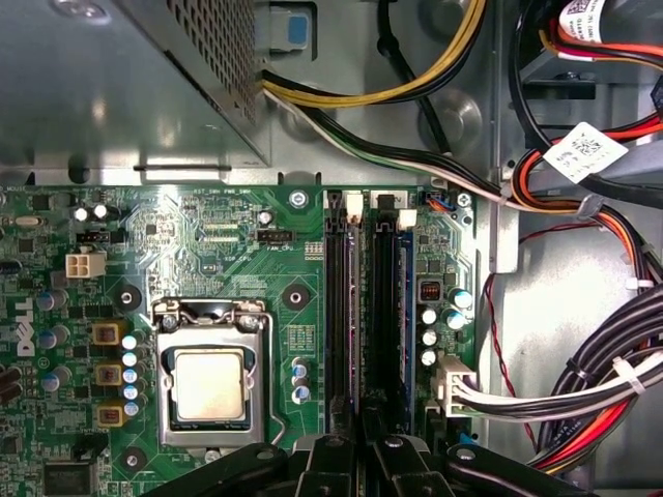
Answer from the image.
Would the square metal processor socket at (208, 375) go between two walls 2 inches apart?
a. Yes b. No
a.
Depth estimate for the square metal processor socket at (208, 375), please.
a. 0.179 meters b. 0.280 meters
a.
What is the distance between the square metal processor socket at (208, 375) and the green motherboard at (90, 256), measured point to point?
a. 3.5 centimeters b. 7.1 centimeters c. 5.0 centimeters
b.
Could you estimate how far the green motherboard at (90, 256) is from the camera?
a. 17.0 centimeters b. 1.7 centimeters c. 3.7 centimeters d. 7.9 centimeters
a.
